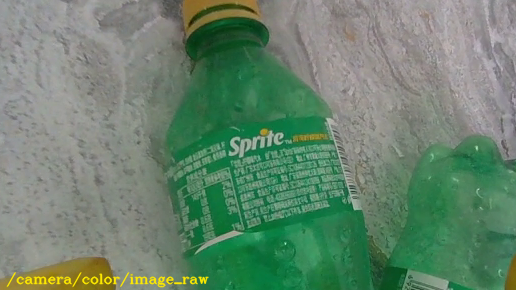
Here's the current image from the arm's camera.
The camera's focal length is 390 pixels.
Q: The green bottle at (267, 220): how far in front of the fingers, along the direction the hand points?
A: 1.6 centimeters
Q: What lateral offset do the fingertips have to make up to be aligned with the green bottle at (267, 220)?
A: left by 1.1 centimeters
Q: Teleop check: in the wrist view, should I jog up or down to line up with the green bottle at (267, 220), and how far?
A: up by 0.5 centimeters
